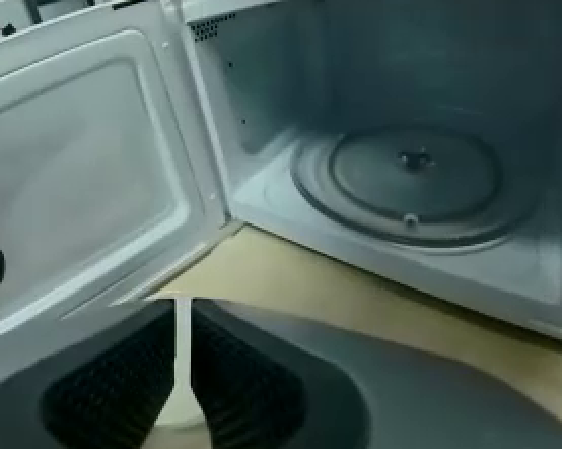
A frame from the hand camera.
Which is nearer to us in this shot, pixel (187, 177) or pixel (130, 1)?
Between pixel (187, 177) and pixel (130, 1), the lens is nearest to pixel (130, 1).

Estimate how far from the lens pixel (76, 153) is. (Unit: centimeters) No need to be exact.
The estimated depth of pixel (76, 153) from the camera is 20 centimetres.

What distance is pixel (354, 230) from the camera at? (Unit: centimeters) No need to be exact.
The estimated depth of pixel (354, 230) from the camera is 27 centimetres.

Is pixel (242, 120) less than 54 centimetres from the camera? (yes/no)
yes

What is the distance between the camera and pixel (143, 104)? (Unit: centimeters) No need to be exact.
Looking through the camera, pixel (143, 104) is about 22 centimetres away.

What distance is there between pixel (130, 1) and pixel (354, 230)? (Unit: centimeters) No need to be exact.
From pixel (130, 1) to pixel (354, 230) it is 26 centimetres.

Where along the depth axis is pixel (283, 230), counting from the camera? (Unit: centimeters) No need to be exact.
In camera coordinates, pixel (283, 230) has a depth of 31 centimetres.

If you measured straight from pixel (187, 177) to pixel (143, 104) with a ruler, what would you get? (Unit: centimeters) No need to be exact.
The distance separating pixel (187, 177) and pixel (143, 104) is roughly 8 centimetres.

